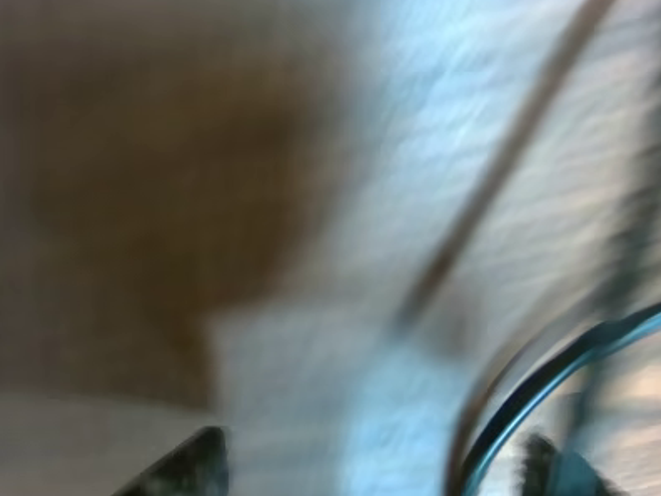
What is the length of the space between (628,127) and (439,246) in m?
0.04

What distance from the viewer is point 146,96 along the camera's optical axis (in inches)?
3.45

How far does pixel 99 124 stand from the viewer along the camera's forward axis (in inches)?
3.48

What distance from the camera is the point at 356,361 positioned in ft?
0.34

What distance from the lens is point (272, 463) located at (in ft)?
0.36

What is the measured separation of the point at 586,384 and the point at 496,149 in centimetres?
5.6

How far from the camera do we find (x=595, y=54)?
90 mm

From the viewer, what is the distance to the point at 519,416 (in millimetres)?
111

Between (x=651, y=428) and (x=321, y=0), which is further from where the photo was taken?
(x=651, y=428)

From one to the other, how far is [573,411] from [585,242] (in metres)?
0.04

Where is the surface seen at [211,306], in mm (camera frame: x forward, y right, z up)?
(99, -21, -11)

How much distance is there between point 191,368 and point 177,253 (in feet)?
0.07

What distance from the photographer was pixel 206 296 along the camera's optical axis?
98 mm

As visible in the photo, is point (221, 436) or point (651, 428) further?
point (651, 428)

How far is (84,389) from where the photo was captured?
0.10 metres

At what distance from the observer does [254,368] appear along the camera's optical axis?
4.07 inches

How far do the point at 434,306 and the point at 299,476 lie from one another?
46 mm

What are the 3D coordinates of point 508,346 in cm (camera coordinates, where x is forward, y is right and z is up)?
(10.6, 3.6, -2.0)

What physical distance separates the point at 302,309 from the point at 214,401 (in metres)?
0.03

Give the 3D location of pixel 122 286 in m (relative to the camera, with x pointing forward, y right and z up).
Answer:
(0.097, -0.035, -0.007)
